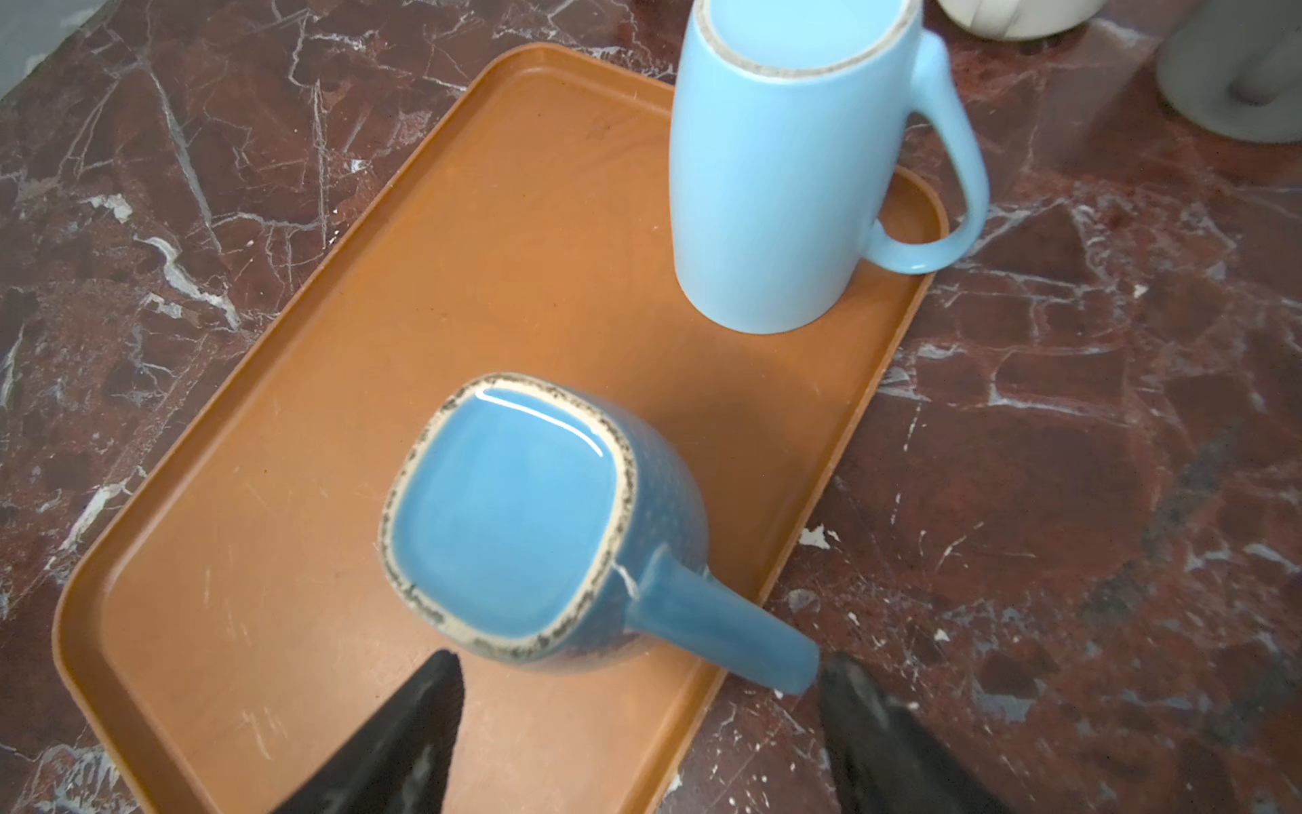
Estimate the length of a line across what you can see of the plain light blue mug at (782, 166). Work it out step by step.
True size ≈ 10.0 cm
Endpoints: (670, 166), (984, 166)
Size in pixels = 984 - 670 = 314 px
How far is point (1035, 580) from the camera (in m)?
0.165
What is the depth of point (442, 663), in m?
0.088
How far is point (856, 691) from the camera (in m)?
0.079
